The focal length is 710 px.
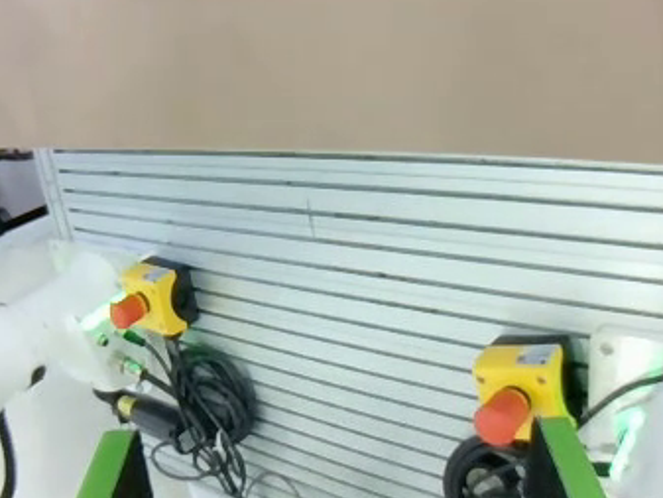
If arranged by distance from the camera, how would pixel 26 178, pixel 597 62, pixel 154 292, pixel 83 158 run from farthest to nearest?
pixel 26 178 > pixel 83 158 > pixel 154 292 > pixel 597 62

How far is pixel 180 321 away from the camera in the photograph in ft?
2.870

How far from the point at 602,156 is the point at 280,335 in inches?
20.41

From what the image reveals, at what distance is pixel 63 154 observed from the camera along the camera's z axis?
96.0 centimetres

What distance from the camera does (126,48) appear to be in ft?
1.912

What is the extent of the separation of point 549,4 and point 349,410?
0.559 m

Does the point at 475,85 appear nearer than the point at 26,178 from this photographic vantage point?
Yes

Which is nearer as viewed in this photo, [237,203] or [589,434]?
[589,434]

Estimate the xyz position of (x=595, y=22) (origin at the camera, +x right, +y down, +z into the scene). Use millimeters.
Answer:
(142, -121, 354)

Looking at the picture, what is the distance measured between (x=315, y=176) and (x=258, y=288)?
0.183 m

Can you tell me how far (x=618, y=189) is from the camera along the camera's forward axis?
51.9 cm

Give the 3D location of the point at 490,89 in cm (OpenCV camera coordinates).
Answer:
(9.4, -9.4, 40.9)

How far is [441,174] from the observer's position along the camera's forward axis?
0.610 metres

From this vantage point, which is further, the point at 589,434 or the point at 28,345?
the point at 28,345

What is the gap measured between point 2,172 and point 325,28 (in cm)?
280.8

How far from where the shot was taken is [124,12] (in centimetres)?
56.6

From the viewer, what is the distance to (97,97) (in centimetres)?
63.6

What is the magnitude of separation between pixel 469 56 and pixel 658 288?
26.1 cm

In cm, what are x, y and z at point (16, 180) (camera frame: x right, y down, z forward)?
(-133.6, -28.9, 282.6)

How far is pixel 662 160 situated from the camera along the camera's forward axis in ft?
1.191

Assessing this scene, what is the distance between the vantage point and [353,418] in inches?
32.12

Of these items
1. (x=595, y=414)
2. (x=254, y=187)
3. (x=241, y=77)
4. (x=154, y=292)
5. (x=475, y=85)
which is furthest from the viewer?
(x=154, y=292)

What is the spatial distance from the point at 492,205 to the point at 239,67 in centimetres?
23.9
